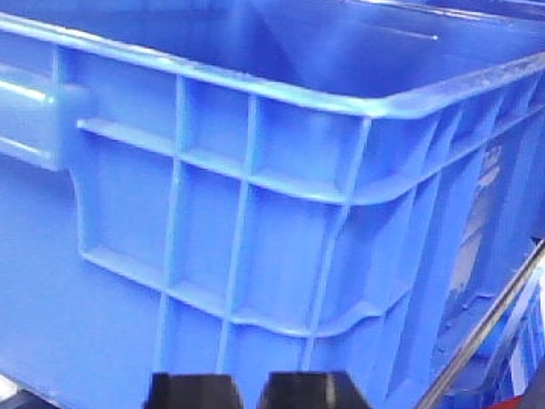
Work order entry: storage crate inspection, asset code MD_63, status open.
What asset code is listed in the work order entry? MD_63
From the surface at column 171, row 17, how far is the surface at column 8, row 117? Measure in m. Just the number. 0.365
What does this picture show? It shows a close view of the corner of a blue plastic crate with raised ribs on its sides.
How far is the point at column 219, row 143 from where the picture was taken? Measure in m. Just the number. 0.228
Camera distance of the surface at column 436, row 107? Measure in m. Just the number. 0.234
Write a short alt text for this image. A ribbed blue plastic bin seen up close, with dark gripper tips at the bottom edge.
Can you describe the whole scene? A blue plastic container with a thick rim and a grid of raised ribs fills most of the view. Two dark gripper tips show at the bottom edge. On the right there is a thin, dark rod-like edge and part of another blue item.
How far off is the surface at column 104, row 125 from whoever took this picture? Measure in m. Just the number. 0.244
